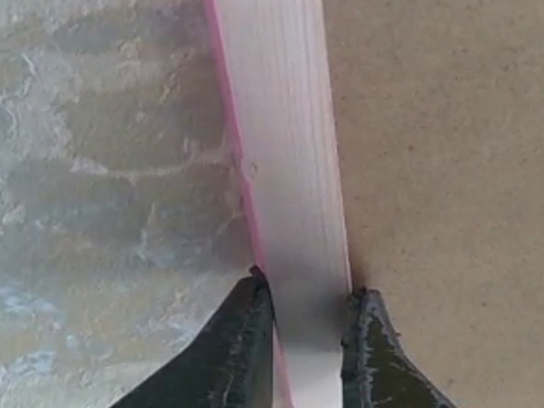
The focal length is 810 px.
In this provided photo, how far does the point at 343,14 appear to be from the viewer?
0.375 ft

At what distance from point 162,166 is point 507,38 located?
0.061 metres

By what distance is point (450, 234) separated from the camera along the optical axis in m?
0.149

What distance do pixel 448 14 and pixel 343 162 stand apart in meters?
0.030

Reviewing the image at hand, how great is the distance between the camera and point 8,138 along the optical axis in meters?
0.130

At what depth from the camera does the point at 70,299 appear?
0.503 ft

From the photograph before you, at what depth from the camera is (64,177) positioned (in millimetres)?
136

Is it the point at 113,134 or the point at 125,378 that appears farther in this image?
the point at 125,378

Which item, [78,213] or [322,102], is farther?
[78,213]

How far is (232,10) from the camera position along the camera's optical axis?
108 mm

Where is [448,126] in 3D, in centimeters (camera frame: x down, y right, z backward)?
(-1.3, 3.0, -13.3)

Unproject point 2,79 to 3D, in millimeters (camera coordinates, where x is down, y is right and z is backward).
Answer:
(-19, -39, -123)

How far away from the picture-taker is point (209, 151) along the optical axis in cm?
13.9

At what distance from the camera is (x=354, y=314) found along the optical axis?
123 millimetres

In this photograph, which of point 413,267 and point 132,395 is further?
point 413,267

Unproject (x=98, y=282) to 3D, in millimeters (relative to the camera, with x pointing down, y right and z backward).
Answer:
(14, -31, -152)

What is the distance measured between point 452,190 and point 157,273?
2.23 inches

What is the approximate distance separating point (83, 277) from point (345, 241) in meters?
0.048

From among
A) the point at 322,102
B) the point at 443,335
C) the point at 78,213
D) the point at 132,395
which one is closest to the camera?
the point at 132,395

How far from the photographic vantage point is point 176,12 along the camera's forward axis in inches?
4.81

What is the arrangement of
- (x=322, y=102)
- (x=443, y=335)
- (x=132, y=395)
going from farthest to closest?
(x=443, y=335), (x=322, y=102), (x=132, y=395)

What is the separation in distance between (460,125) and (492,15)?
20mm

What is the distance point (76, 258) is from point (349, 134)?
5.4cm
